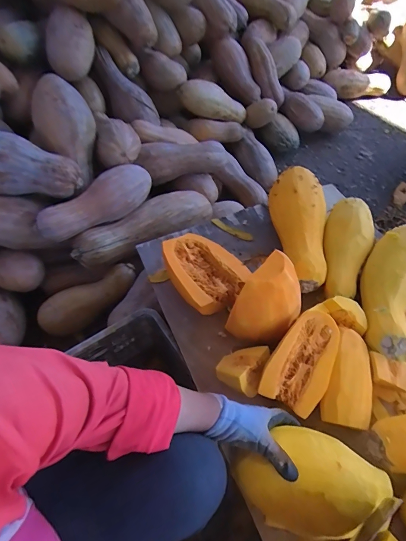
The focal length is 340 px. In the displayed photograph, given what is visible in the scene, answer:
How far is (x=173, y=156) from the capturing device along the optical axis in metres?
1.034

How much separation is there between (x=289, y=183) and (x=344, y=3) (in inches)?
55.61

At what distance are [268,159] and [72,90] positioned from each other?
749 millimetres

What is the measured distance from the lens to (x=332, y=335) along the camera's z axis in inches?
23.53

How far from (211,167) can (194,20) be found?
2.082 ft

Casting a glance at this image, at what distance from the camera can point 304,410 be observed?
58.5 cm

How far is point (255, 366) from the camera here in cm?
61.2

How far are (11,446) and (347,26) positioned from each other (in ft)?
6.849

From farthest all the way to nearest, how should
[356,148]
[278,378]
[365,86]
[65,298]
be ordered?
1. [365,86]
2. [356,148]
3. [65,298]
4. [278,378]

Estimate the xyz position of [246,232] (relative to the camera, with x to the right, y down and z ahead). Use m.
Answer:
(0.114, -0.099, 0.876)

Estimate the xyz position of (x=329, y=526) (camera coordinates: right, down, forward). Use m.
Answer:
(0.174, 0.353, 0.463)

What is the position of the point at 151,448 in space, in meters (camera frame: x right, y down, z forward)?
(-0.061, 0.213, 0.401)

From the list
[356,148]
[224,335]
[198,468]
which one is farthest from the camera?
[356,148]

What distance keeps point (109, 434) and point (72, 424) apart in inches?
3.50

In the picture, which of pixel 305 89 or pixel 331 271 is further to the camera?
pixel 305 89

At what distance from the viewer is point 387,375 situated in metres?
0.617

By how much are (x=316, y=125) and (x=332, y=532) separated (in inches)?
55.35

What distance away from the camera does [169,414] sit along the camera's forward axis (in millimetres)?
409

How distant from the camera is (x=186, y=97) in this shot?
4.071 feet

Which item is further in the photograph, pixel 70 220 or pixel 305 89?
pixel 305 89

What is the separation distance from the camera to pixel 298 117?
138.1 centimetres

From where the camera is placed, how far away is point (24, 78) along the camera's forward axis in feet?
2.940

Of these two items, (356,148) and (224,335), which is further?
(356,148)
